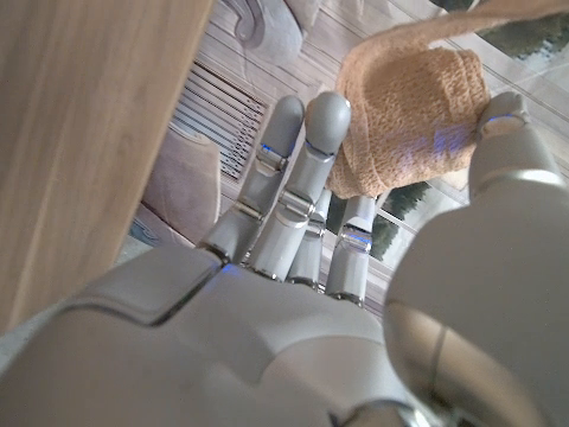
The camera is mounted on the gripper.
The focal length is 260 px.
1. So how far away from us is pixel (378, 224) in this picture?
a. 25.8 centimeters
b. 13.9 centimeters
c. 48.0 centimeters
c.
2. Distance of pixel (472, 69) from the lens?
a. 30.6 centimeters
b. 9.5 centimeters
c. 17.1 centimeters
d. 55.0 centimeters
b.
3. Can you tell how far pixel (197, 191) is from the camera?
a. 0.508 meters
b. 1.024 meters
a.
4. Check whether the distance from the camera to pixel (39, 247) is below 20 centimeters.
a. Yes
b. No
b.
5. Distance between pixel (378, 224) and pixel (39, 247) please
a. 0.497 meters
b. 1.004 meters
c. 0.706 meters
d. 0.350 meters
a.
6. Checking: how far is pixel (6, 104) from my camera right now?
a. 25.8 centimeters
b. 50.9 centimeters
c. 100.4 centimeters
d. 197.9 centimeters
a.
